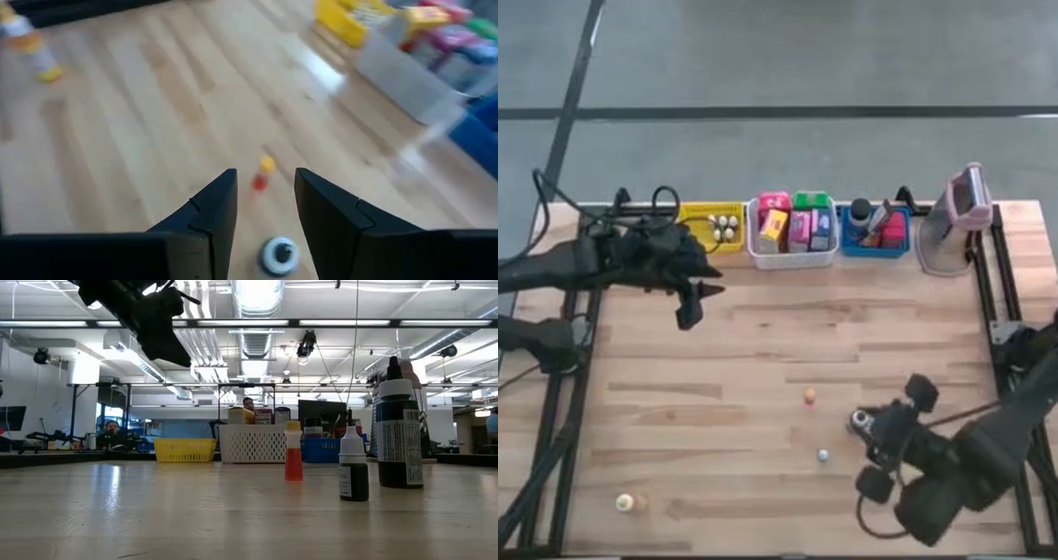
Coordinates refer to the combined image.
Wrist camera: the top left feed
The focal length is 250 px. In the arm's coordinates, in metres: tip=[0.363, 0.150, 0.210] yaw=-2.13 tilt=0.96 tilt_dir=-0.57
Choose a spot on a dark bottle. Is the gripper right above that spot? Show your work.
Dark bottle: at (278, 253)
Where the gripper would land: (253, 262)
Error right in the image ≈ 0.023 m
Error up in the image ≈ 0.003 m
Image right, in the arm's axes = (cos(yaw), sin(yaw)) = (cos(-2.13), sin(-2.13)) = (-0.531, -0.848)
Image up, in the arm's axes = (-sin(yaw), cos(yaw)) = (0.848, -0.531)
Move = error right × image right + error up × image up = 0.023 × (-0.531, -0.848) + 0.003 × (0.848, -0.531) = (-0.010, -0.021) m
Goal = tip + move = (0.363, 0.150) + (-0.010, -0.021) = (0.353, 0.129) m
Distance to move = √((-0.010)² + (-0.021)²) = 0.023 m
Lined up (within 0.02 m)? 0.023 ≥ 0.02, so no
